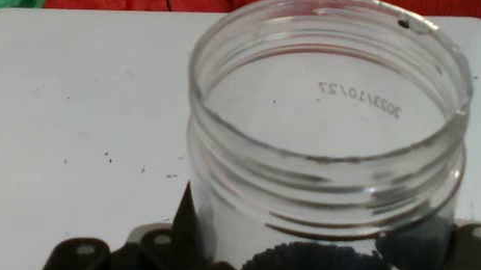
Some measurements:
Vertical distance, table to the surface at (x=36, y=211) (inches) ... 0.0
